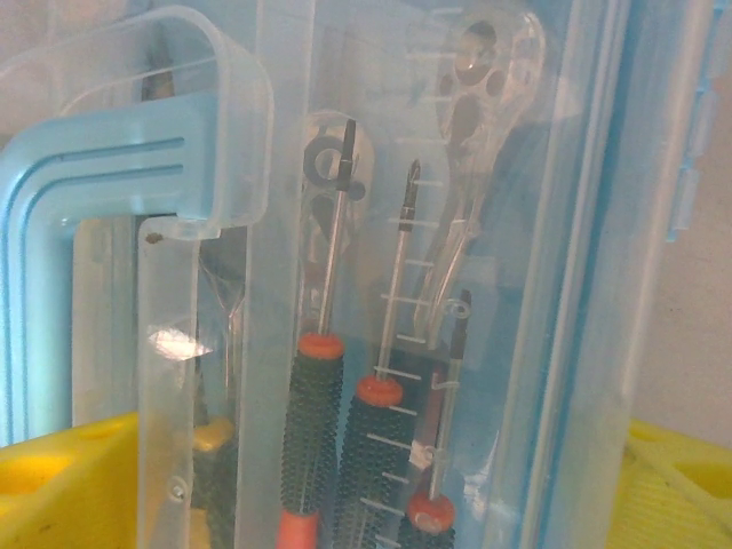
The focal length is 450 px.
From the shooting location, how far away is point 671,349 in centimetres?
15.4

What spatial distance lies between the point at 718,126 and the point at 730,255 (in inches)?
1.64

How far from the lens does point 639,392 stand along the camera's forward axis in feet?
0.522

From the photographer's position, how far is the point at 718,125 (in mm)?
142

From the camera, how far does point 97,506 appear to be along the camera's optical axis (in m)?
0.068

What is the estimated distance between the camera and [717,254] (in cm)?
14.6

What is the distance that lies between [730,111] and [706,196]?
2.7 centimetres

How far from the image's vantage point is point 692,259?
0.149 m

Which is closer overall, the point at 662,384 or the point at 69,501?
the point at 69,501

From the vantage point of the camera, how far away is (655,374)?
0.513 ft

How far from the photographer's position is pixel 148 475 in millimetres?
80

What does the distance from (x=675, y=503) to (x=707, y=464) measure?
1.4 centimetres

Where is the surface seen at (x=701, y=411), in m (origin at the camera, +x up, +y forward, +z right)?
(-0.047, 0.153, 0.116)

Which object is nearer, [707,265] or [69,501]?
[69,501]

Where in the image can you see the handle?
[93,172]

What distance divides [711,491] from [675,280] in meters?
0.098

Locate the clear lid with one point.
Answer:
(549,229)

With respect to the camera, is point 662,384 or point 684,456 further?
point 662,384

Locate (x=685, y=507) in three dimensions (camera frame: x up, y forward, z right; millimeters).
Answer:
(-31, 60, 43)
